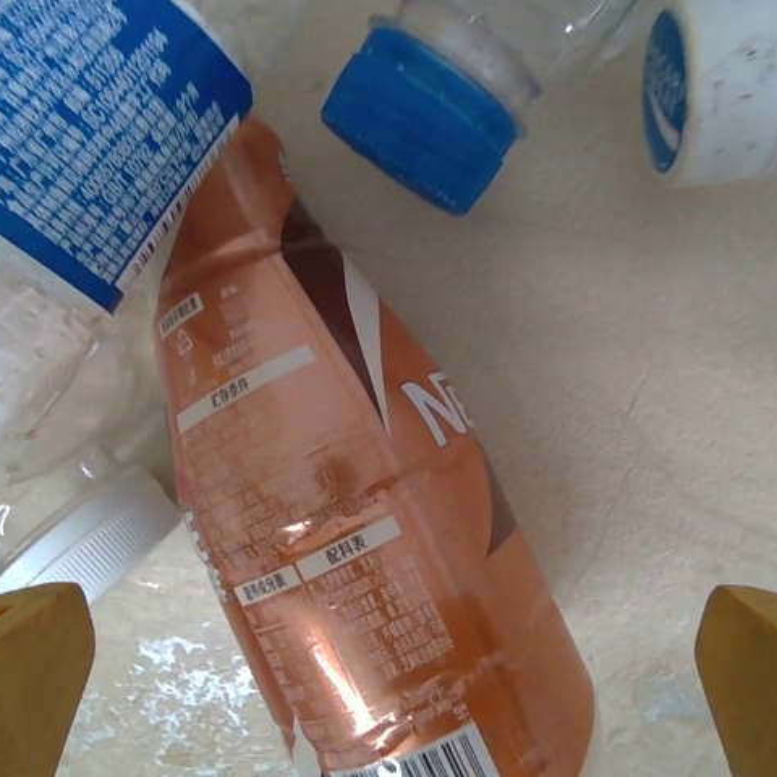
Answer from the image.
- Should a helper move the white cap @ <86, 549> left or right, as seen here, to put it in line with the gripper?
- right
- in the picture, is the white cap @ <86, 549> down or up relative to the blue cap @ <424, 114>?
- down
- Compared to the white cap @ <86, 549>, does the blue cap @ <424, 114> lie to the left or the right in this wrist-camera image?
- right
